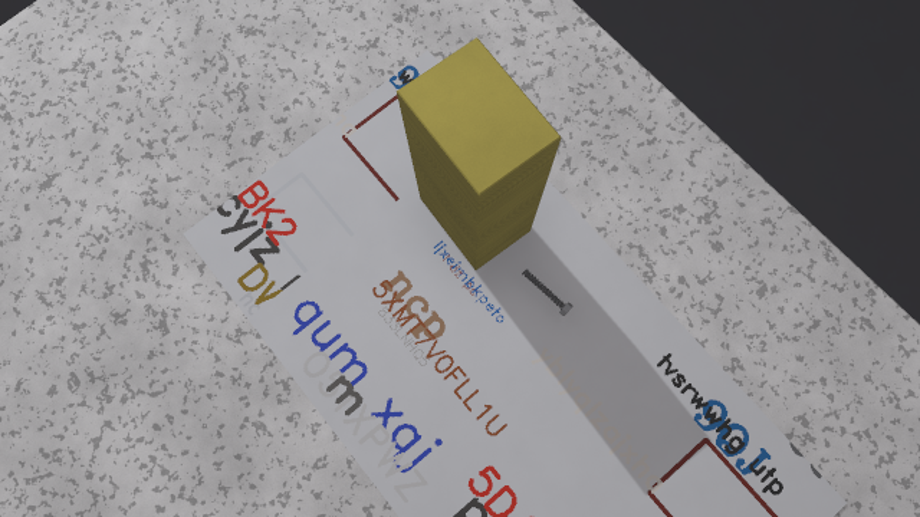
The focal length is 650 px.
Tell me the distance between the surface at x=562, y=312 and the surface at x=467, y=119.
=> about 19 cm
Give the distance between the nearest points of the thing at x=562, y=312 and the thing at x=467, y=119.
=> about 2 cm
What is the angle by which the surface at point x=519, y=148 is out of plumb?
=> about 90 degrees
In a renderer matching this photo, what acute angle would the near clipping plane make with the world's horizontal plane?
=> about 14 degrees
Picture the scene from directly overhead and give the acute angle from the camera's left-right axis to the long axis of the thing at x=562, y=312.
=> about 44 degrees
